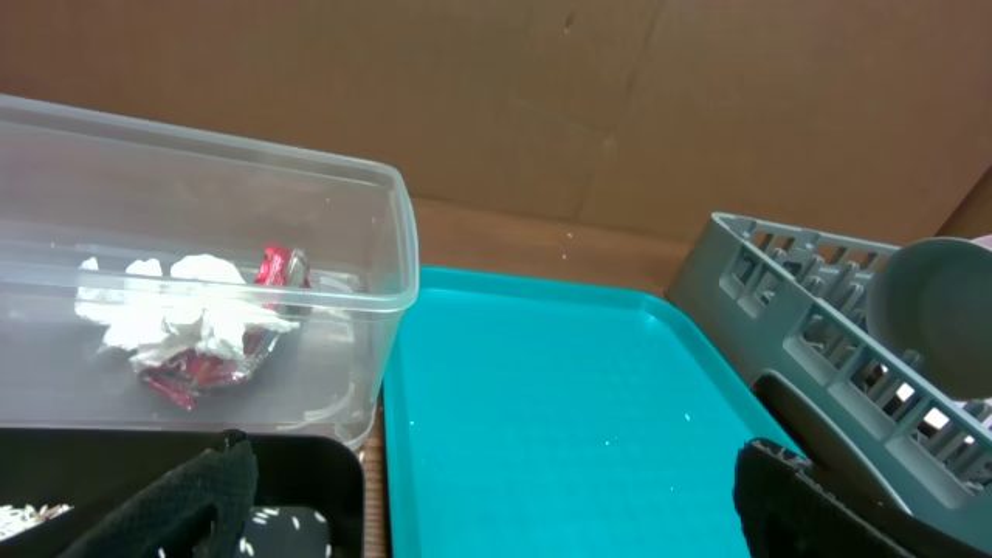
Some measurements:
Looking through the camera, the dish rack seen at (769, 287) is about 45 centimetres away.
To bring the tool in line with the teal tray seen at (574, 411), nudge it right.
The TCP must translate sideways to align with the dish rack seen at (769, 287), by 25 centimetres to the right.
